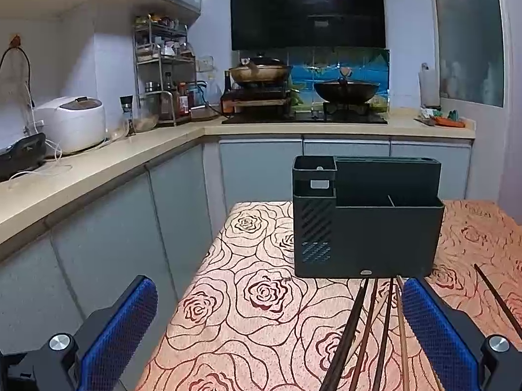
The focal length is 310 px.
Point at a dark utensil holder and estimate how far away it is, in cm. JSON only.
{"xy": [366, 216], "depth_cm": 38.9}
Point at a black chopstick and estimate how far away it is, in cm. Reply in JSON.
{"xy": [325, 385], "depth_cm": 24.9}
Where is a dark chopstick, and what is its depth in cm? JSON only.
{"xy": [520, 332], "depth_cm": 26.4}
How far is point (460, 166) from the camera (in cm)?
117.1
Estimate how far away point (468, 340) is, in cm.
7.0
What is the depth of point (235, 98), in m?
1.398
